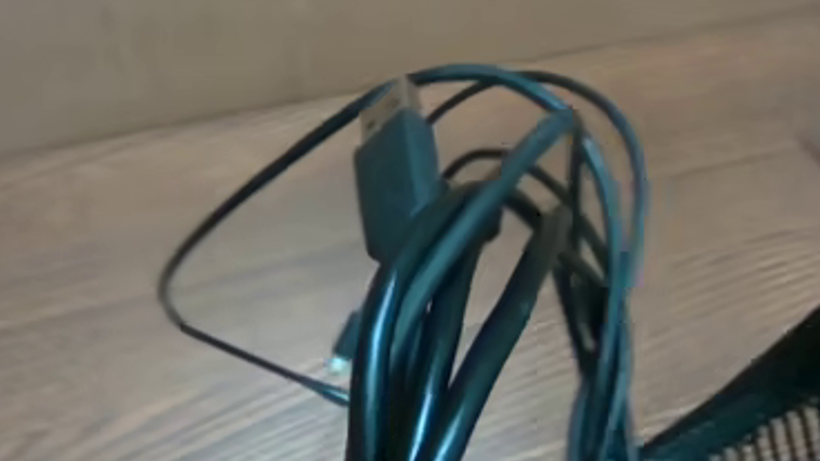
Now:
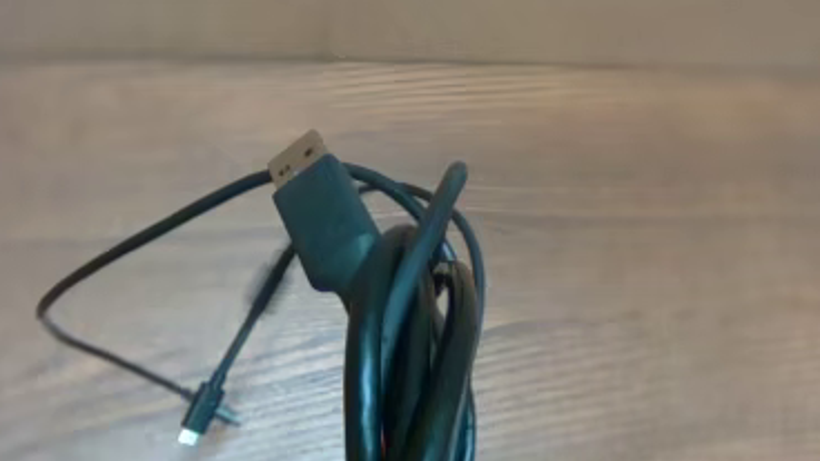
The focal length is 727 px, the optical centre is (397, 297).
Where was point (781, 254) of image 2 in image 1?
[758, 192]
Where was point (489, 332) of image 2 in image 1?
hidden
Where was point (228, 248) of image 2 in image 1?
[240, 287]
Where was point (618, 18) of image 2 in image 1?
[558, 6]
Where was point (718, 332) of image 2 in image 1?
[713, 276]
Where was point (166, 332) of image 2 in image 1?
[198, 374]
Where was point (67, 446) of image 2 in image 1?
out of view
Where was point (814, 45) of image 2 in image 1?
out of view
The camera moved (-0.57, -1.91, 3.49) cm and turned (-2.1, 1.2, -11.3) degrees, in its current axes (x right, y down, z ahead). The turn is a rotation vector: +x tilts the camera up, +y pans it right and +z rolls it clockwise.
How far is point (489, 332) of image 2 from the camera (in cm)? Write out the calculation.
Same point in image 1: hidden, so can't triangulate
Depth by eye ≈ 57.4 cm
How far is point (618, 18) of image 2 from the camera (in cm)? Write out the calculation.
Same point in image 1: (558, 6)
Lens distortion: small
Corrected for the turn = (558, 6) rotated by (2.1, -1.2, 11.3) degrees = (601, 13)
Disparity in x = 601 − 618 = -17 px
Pixels from centre = 601 − 397 = 204 px
Depth = (focal length × move right − pixels from centre × move ahead) / disparity = (727 × (-0.57) − 204 × 3.49) / (-17) = (-414.39 − 711.96) / (-17) = -1126.35 / (-17) = 66.3 cm
